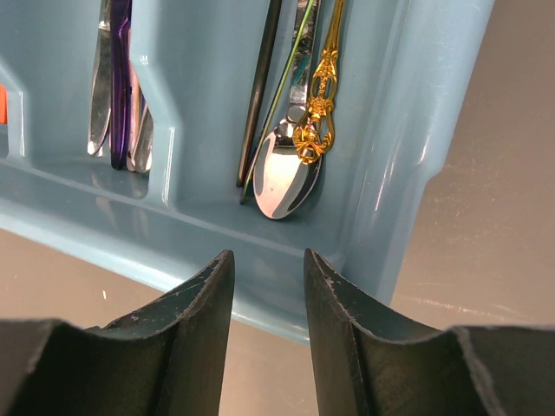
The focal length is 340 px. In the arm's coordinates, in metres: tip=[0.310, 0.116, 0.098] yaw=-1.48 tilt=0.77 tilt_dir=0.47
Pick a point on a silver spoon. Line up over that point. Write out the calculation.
Silver spoon: pixel (284, 181)
Going straight down, the gripper lands at: (303, 229)
Error right in the image ≈ -0.012 m
Error up in the image ≈ 0.028 m
Image right, in the arm's axes = (cos(yaw), sin(yaw)) = (cos(-1.48), sin(-1.48)) = (0.091, -0.996)
Image up, in the arm's axes = (-sin(yaw), cos(yaw)) = (0.996, 0.091)
Move = error right * image right + error up * image up = -0.012 * (0.091, -0.996) + 0.028 * (0.996, 0.091) = (0.027, 0.015) m
New position = tip + move = (0.310, 0.116) + (0.027, 0.015) = (0.337, 0.131) m
Distance to move = sqrt(0.027^2 + 0.015^2) = 0.031 m
Lined up before the move (within 0.02 m)? 0.031 >= 0.02, so no
